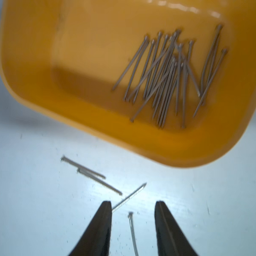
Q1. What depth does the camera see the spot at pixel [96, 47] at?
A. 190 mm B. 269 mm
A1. A.

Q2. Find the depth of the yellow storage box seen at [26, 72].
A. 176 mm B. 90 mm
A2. A.

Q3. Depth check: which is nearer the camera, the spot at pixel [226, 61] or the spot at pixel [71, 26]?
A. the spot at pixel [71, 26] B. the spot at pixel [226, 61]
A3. B.

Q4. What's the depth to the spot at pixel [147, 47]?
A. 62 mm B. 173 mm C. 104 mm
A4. B.

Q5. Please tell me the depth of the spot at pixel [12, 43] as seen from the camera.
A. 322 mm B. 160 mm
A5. B.

